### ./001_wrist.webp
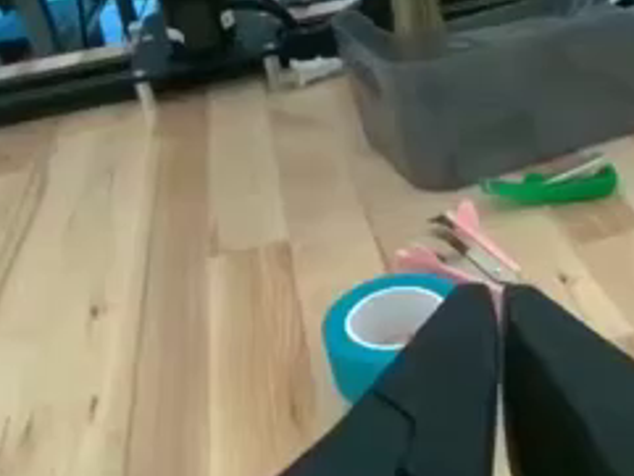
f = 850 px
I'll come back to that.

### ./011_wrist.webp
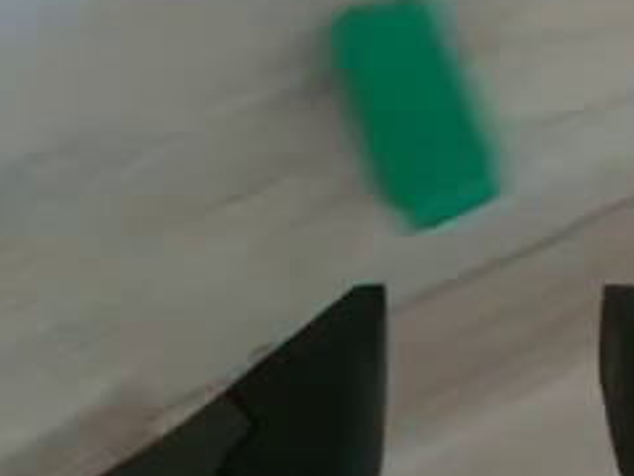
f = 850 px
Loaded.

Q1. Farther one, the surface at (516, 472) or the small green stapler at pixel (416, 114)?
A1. surface at (516, 472)

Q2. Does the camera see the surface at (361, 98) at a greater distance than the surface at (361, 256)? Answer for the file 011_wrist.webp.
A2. No.

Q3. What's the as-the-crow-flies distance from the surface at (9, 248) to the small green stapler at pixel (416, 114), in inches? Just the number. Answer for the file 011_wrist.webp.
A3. 2.8

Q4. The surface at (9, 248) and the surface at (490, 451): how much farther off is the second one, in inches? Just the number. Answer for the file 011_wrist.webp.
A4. 1.4

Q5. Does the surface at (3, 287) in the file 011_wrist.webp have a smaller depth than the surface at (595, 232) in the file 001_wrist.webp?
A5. Yes.

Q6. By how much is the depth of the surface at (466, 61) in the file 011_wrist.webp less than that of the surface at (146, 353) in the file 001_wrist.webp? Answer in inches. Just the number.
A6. 10.1

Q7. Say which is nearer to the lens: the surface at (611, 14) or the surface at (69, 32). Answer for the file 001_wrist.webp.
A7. surface at (611, 14)

